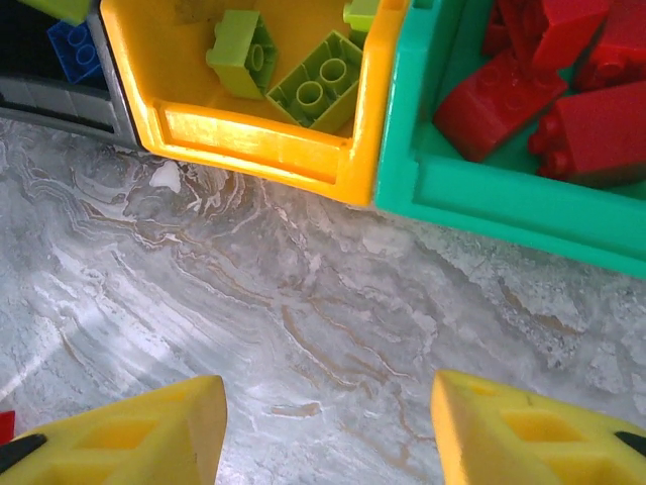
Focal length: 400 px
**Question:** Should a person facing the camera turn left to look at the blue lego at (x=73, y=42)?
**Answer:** No.

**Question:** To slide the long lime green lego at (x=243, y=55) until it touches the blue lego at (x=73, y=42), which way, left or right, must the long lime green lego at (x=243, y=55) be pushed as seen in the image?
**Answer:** Left.

